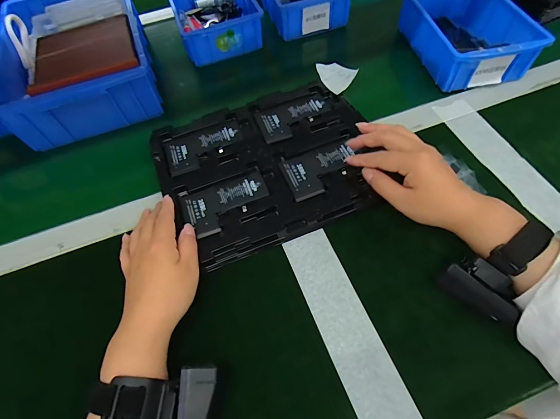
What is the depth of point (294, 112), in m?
0.43
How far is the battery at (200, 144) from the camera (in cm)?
41.9
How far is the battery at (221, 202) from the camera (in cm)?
37.1
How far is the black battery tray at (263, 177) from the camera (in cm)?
39.9
